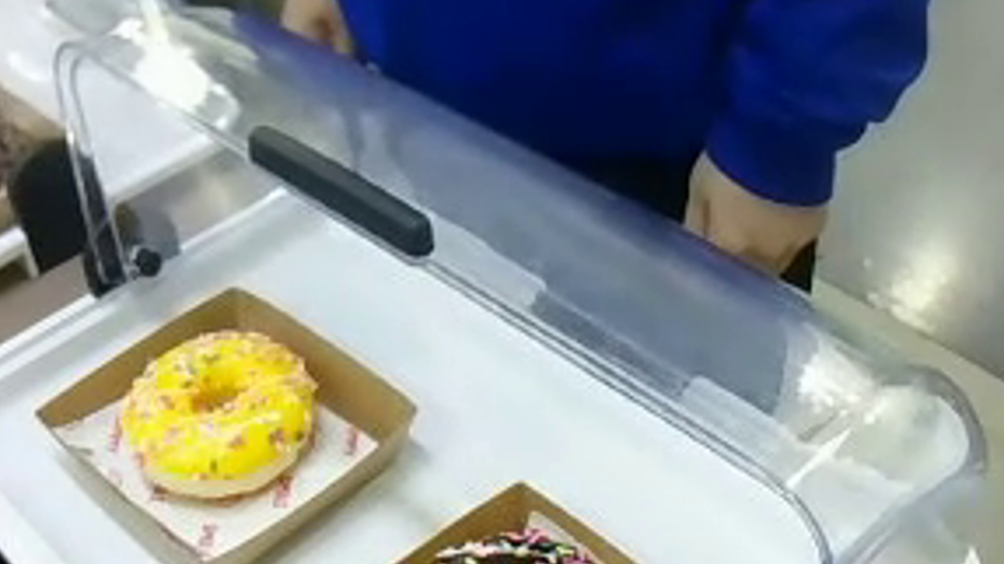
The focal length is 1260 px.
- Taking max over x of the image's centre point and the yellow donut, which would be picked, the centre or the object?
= the centre
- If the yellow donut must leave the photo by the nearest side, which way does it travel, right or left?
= left
